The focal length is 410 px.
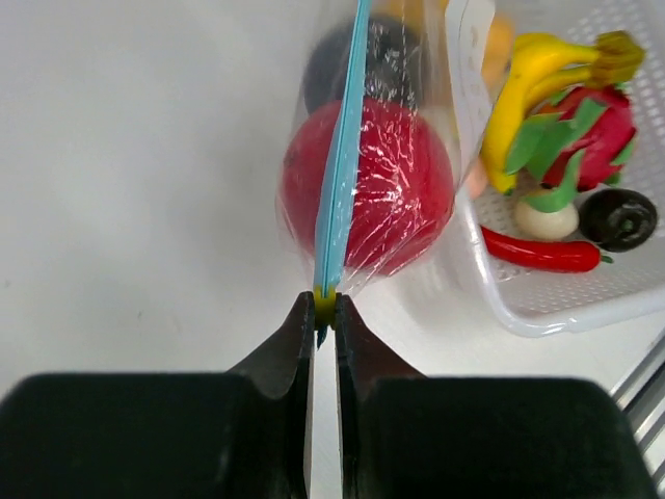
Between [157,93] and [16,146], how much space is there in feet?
0.420

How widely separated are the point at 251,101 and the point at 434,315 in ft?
0.897

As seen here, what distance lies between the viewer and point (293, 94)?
0.405 meters

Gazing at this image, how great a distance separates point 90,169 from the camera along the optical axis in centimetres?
35.6

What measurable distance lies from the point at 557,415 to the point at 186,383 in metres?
0.030

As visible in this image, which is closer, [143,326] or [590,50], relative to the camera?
[143,326]

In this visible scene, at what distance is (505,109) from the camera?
357 millimetres

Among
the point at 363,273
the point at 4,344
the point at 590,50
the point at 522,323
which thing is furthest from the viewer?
the point at 590,50

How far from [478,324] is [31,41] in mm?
496

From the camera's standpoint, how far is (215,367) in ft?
1.124

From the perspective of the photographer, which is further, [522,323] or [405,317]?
[405,317]

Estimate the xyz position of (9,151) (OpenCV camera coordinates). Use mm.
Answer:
(-281, -88, 347)

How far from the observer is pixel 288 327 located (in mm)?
109

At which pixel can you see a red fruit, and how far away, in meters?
(390, 187), 0.155 meters

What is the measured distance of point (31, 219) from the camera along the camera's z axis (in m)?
0.339

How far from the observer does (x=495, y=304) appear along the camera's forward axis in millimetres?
286

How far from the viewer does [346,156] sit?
0.463ft

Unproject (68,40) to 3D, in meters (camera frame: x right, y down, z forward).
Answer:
(-0.249, -0.200, 0.375)
